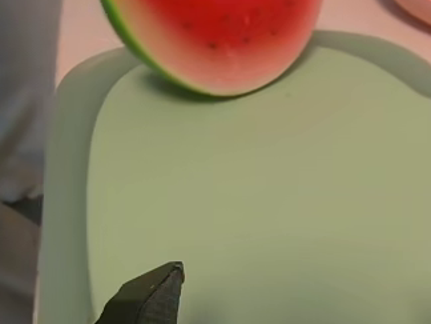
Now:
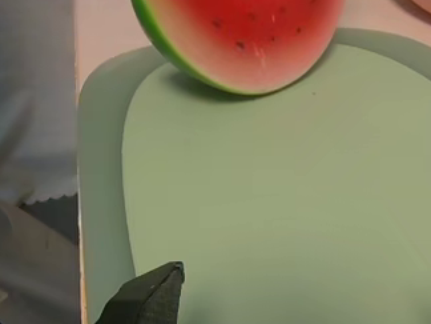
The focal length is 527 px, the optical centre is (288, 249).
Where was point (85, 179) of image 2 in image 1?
[52, 179]
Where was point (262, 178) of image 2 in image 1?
[226, 180]
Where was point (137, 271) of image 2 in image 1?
[92, 270]
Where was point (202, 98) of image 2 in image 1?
[177, 98]
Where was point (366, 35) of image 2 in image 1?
[347, 38]
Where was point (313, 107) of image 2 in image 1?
[285, 110]
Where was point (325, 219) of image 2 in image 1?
[284, 222]
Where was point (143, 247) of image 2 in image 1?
[100, 247]
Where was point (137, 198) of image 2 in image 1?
[100, 198]
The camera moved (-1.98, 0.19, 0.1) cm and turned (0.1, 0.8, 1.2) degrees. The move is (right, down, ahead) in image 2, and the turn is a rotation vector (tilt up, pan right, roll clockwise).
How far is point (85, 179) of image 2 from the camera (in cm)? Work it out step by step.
Same point in image 1: (52, 179)
Lens distortion: small
With the camera's turn undone = (52, 179) rotated by (-0.1, -0.8, -1.2) degrees = (42, 185)
Shift in x = 42 - 85 = -43 px
Pixels from centre = 42 - 288 = -246 px
Depth = (focal length * move right - pixels from centre * move ahead) / shift = (527 * (-1.98) - (-246) * 0.1) / (-43) = (-1043.46 - (-24.6)) / (-43) = -1018.86 / (-43) = 23.7 cm
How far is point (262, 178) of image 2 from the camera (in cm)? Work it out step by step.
Same point in image 1: (226, 180)
Lens distortion: small
With the camera's turn undone = (226, 180) rotated by (-0.1, -0.8, -1.2) degrees = (217, 182)
Shift in x = 217 - 262 = -45 px
Pixels from centre = 217 - 288 = -71 px
Depth = (focal length * move right - pixels from centre * move ahead) / shift = (527 * (-1.98) - (-71) * 0.1) / (-45) = (-1043.46 - (-7.1)) / (-45) = -1036.36 / (-45) = 23.0 cm
